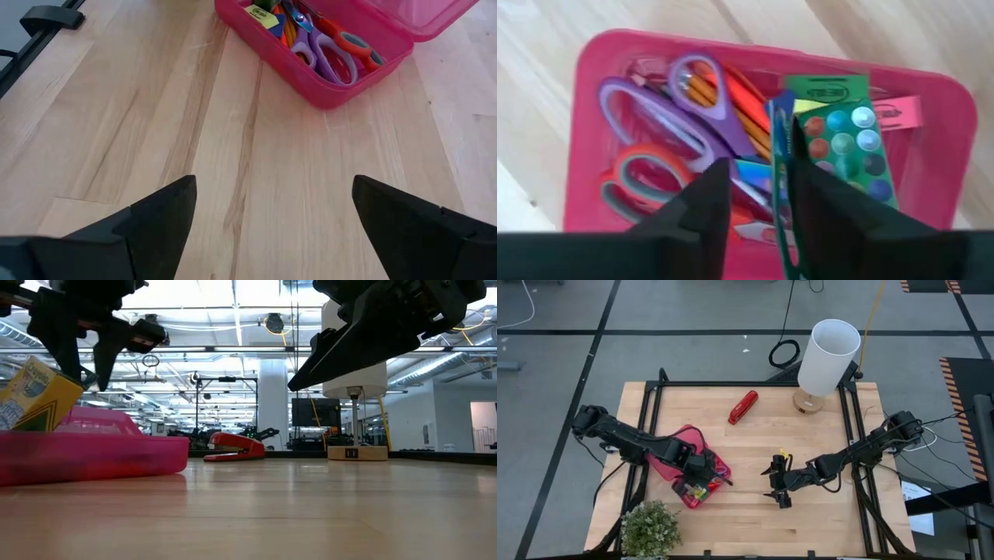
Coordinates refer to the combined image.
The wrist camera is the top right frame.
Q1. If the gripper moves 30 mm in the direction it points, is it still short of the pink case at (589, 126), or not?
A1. Yes.

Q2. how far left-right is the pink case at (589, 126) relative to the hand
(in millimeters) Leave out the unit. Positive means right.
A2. -97

